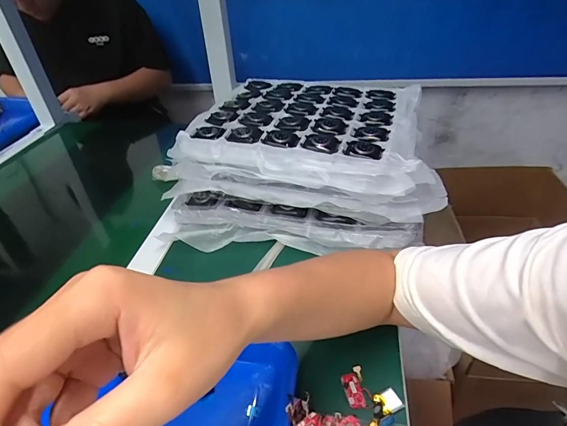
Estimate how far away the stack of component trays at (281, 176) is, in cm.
52.0
